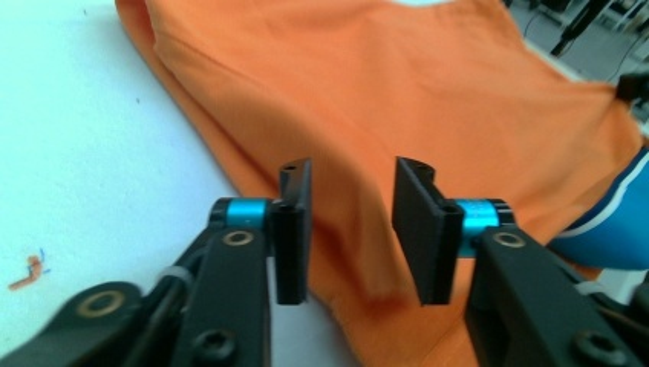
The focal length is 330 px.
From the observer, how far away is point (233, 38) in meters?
0.201

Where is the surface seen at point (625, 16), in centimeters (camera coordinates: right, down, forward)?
(353.2, -197.2, 389.4)

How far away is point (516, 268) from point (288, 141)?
10.3cm

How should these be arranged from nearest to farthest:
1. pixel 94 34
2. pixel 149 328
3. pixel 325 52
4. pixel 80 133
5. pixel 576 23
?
pixel 149 328
pixel 80 133
pixel 94 34
pixel 325 52
pixel 576 23

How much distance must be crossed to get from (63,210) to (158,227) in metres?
0.033

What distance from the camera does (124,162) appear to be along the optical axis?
5.61 inches

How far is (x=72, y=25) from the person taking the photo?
190 mm

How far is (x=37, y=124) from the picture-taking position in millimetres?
141

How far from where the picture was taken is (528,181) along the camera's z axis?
0.718 ft

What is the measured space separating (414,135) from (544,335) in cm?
18.0

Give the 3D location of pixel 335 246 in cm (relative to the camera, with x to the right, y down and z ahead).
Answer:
(0.4, 2.5, 13.3)

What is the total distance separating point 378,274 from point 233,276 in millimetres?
65

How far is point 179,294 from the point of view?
0.209 feet

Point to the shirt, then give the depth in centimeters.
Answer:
(398,100), 23.6 centimeters

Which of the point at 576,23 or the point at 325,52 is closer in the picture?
the point at 325,52

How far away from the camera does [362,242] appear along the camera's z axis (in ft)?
0.400

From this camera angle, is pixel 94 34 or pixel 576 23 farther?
pixel 576 23

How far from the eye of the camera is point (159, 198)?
137mm
